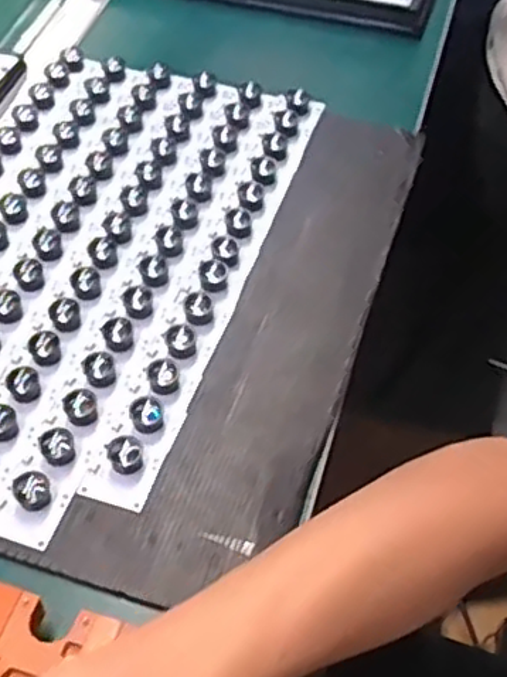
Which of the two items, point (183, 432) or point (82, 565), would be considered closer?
point (82, 565)

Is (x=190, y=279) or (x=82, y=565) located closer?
(x=82, y=565)

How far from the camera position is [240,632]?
31.6cm

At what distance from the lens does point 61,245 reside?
2.116 ft

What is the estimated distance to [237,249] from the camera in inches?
25.17

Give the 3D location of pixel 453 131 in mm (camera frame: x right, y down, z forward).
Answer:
(256, -261, 1090)

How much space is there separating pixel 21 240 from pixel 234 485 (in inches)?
10.88

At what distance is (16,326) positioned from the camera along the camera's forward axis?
0.591m

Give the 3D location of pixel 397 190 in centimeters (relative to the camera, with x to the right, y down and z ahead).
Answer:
(11.8, -11.9, 69.2)

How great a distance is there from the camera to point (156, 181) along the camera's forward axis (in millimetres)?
693

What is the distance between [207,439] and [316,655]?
0.742 feet

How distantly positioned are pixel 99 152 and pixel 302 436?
0.319 metres

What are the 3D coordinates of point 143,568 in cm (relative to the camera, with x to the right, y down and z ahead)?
(-6.7, 13.9, 47.7)

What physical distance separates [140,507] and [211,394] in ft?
0.321

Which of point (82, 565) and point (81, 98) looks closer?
point (82, 565)

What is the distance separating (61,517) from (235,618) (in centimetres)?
20.7

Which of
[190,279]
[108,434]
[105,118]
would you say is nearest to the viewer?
[108,434]

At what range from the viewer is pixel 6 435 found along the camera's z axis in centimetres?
52.7

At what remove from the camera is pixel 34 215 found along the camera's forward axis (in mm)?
667

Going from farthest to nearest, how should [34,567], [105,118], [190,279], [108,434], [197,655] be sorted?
[105,118] → [190,279] → [108,434] → [34,567] → [197,655]

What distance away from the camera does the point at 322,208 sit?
0.664 m

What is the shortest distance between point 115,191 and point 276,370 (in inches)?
8.68

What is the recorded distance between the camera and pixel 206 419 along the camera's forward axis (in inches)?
21.38
